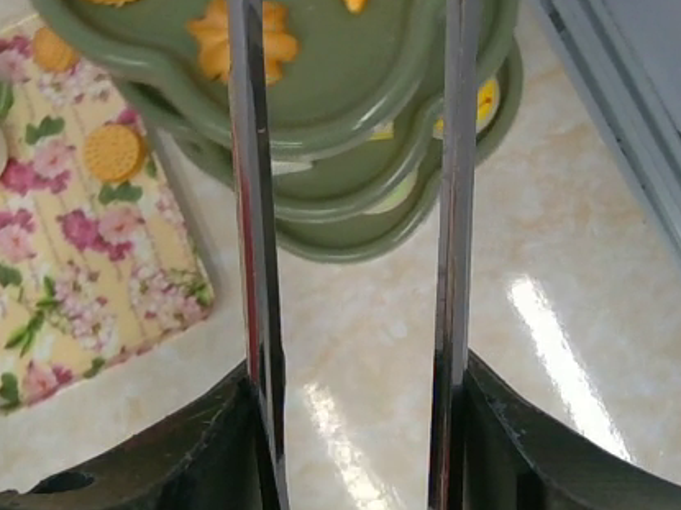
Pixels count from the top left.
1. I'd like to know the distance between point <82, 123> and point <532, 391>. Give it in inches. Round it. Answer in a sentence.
The straight-line distance between point <82, 123> and point <532, 391> is 17 inches.
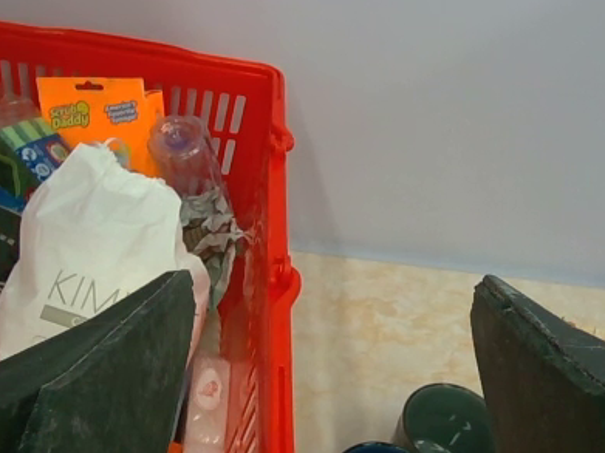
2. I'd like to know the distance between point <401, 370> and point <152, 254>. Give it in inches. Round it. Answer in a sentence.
The straight-line distance between point <401, 370> and point <152, 254> is 14 inches.
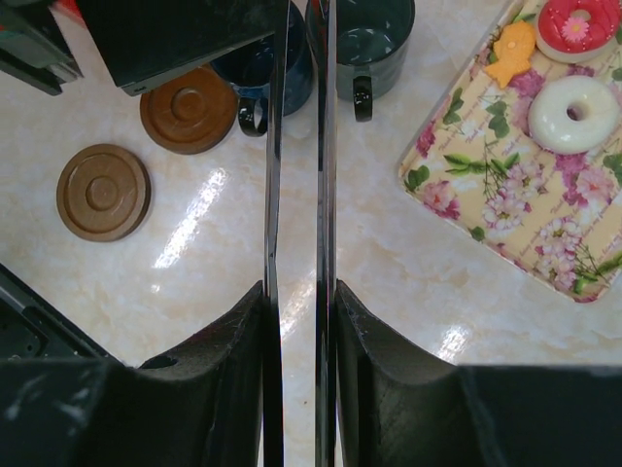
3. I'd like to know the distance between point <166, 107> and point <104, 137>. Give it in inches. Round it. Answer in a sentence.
The straight-line distance between point <166, 107> and point <104, 137> is 3 inches.
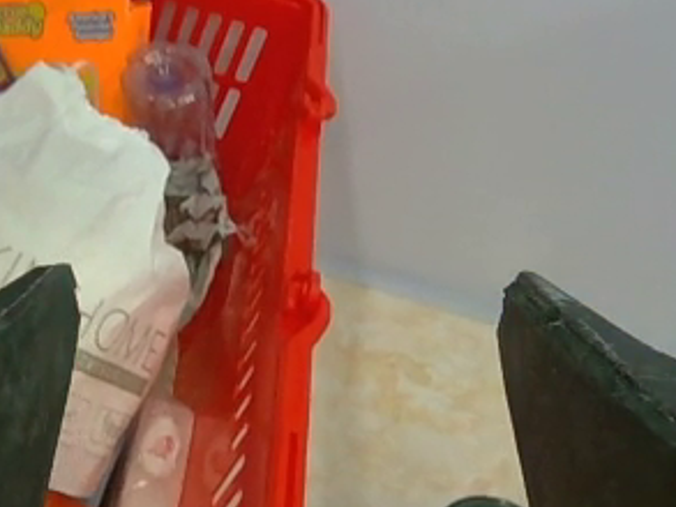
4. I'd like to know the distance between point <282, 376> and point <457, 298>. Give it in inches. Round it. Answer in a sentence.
The straight-line distance between point <282, 376> and point <457, 298> is 19 inches.
